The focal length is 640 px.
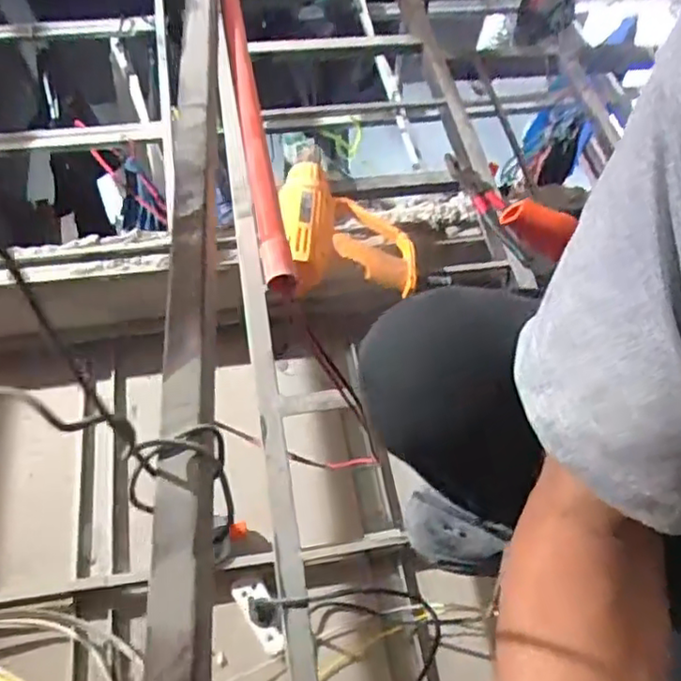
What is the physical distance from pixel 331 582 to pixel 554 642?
711 mm

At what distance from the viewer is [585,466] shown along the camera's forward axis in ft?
0.969

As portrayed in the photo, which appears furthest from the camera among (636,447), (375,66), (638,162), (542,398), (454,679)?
(375,66)

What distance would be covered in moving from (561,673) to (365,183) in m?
0.819

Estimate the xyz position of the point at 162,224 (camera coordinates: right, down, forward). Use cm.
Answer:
(-48.2, -31.5, 173.5)

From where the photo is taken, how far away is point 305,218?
0.859 metres

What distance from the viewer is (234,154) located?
0.895 meters

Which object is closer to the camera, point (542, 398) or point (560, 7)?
point (542, 398)

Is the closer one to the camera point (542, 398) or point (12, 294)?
point (542, 398)

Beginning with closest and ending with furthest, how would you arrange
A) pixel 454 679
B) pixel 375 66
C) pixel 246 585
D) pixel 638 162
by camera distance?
pixel 638 162 < pixel 246 585 < pixel 454 679 < pixel 375 66

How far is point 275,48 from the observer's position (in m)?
1.183

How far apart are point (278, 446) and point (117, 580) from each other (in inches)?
14.04

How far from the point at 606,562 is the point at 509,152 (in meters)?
1.539

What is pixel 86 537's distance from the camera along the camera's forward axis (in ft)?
3.248

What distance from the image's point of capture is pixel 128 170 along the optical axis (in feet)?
5.083

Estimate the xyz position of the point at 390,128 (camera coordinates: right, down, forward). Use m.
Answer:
(0.128, -0.544, 1.628)

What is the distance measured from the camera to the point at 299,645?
25.77 inches

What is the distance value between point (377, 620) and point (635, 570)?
0.682 m

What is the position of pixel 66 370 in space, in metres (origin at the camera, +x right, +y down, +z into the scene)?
(-0.473, 0.050, 1.113)

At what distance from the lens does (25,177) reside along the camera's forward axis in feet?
7.333

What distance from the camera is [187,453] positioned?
1.177 feet

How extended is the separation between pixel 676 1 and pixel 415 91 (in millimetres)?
1370

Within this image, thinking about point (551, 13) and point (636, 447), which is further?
point (551, 13)
